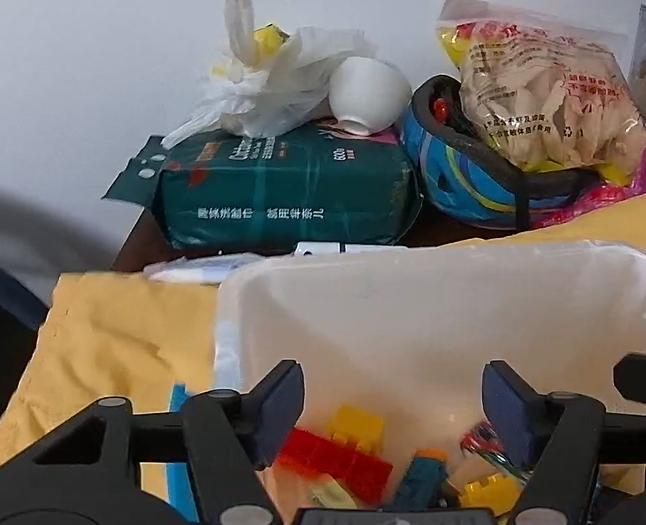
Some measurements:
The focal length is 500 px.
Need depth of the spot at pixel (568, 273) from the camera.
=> 272 mm
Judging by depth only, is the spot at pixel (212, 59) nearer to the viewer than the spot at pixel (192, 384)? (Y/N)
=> N
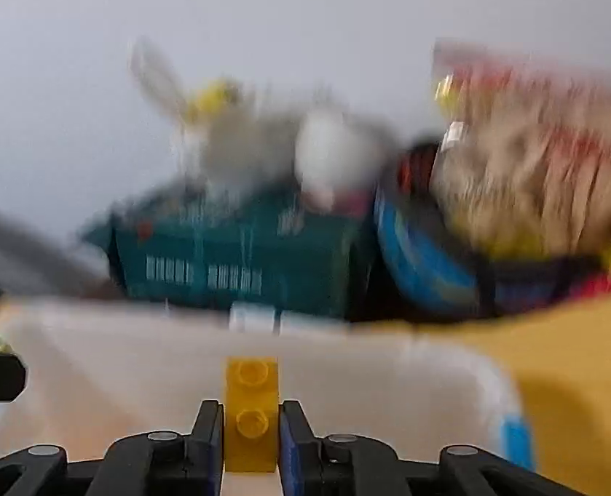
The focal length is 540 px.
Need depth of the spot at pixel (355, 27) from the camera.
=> 555 mm
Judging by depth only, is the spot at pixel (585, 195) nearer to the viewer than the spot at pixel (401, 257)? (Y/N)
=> Y
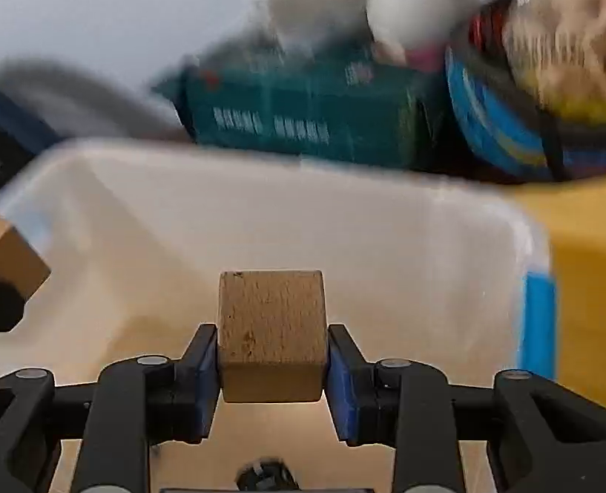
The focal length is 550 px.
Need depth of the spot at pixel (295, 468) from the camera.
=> 280 mm
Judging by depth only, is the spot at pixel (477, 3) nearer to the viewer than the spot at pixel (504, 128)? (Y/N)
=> N
